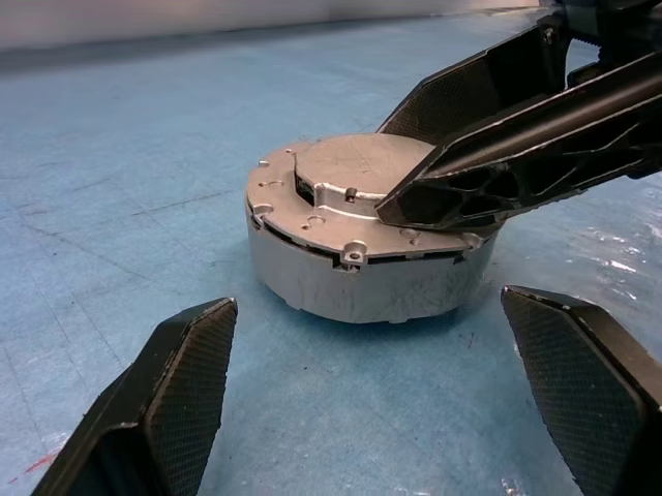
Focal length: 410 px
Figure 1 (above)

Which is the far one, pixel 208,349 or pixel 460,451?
Pixel 460,451
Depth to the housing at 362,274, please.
0.116 m
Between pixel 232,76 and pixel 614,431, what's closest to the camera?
Pixel 614,431
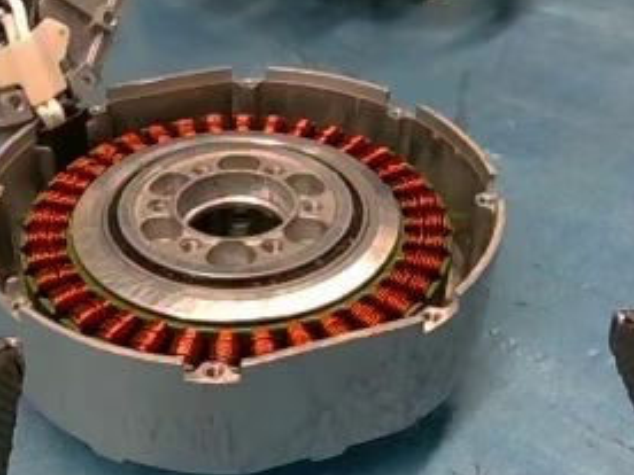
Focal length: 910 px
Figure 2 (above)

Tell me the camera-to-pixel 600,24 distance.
0.296 m
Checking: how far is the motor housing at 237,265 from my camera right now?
0.154 m
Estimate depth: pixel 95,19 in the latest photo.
0.186 m
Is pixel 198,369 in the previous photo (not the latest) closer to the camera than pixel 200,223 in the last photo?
Yep
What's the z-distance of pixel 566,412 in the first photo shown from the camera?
0.078 m
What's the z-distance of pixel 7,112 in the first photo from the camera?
0.291 m
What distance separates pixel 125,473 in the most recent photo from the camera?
0.149 m
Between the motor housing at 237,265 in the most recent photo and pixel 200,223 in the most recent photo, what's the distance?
0.020 m
